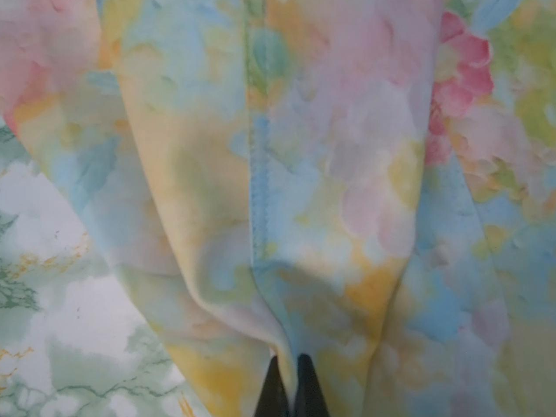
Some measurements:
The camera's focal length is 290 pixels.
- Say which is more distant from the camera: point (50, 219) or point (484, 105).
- point (50, 219)
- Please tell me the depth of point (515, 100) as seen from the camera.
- 0.115 meters
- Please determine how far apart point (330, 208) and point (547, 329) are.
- 0.097 meters
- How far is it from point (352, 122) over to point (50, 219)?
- 0.181 meters
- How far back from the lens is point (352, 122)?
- 0.099 meters
